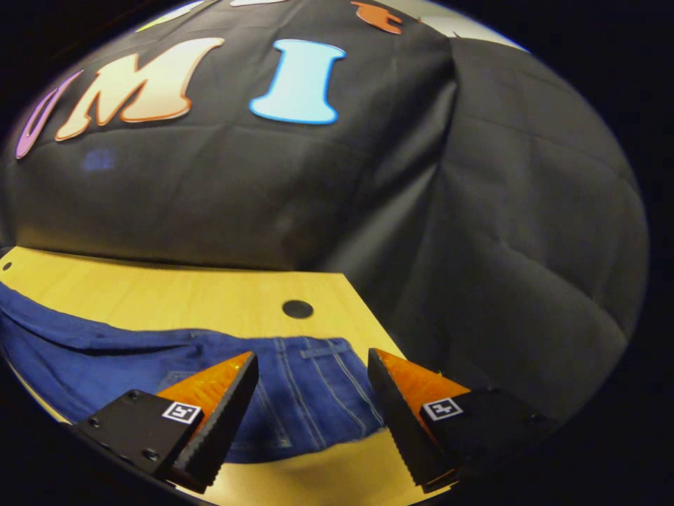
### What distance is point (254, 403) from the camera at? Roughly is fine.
0.17 m.

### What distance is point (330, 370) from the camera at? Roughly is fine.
0.25 m.

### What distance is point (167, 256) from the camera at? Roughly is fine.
0.37 m.

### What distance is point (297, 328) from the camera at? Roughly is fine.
0.34 m.

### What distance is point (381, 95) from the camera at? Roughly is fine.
0.38 m.

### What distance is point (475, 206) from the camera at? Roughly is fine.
0.51 m.

